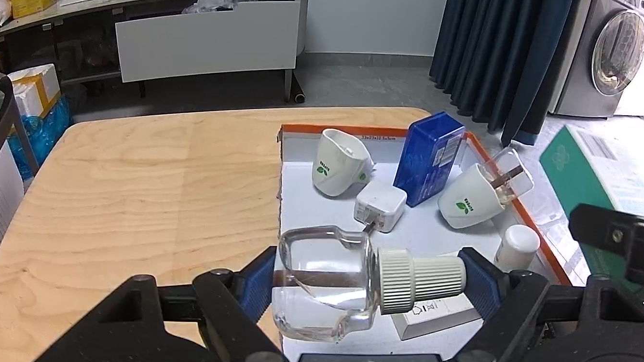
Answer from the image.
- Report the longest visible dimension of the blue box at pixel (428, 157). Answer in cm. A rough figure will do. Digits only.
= 10
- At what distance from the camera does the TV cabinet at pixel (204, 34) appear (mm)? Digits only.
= 978
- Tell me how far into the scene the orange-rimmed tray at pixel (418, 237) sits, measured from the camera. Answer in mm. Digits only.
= 346
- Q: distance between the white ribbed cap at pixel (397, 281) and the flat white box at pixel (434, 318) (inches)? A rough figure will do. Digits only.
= 6
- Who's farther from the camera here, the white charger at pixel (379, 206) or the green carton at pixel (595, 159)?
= white charger
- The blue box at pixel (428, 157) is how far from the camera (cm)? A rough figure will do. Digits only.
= 34
